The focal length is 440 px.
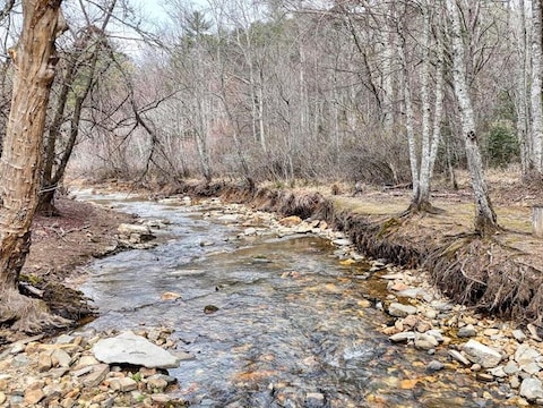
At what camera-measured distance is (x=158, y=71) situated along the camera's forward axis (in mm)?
19829

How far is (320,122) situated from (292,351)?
14681 mm

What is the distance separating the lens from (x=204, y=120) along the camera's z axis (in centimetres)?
2022

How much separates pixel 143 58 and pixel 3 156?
16.2 m

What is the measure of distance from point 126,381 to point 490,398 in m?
3.02

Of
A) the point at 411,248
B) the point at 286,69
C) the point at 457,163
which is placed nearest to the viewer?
the point at 411,248

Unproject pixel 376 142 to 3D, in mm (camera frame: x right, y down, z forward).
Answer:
(3196, -1879, 13091)

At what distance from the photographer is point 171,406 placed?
3535 millimetres

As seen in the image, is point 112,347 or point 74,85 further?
point 74,85

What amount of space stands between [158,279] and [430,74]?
730 centimetres

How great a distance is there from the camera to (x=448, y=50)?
286 inches

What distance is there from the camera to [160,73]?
19408 millimetres

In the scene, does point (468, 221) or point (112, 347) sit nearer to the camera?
point (112, 347)

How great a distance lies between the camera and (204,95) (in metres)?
20.6

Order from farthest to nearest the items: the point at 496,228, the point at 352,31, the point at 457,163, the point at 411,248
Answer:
the point at 457,163 > the point at 352,31 > the point at 411,248 > the point at 496,228

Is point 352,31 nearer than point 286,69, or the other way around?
point 352,31

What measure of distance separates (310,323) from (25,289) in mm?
3325

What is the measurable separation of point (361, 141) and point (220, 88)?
825cm

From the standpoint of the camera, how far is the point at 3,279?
4887mm

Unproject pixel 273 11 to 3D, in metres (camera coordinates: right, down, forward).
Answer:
(0.08, -7.25, 16.55)

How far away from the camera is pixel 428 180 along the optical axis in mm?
8083

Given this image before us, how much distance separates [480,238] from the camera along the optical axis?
564 centimetres

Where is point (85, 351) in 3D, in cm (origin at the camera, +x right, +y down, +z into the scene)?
(-178, 142, 437)
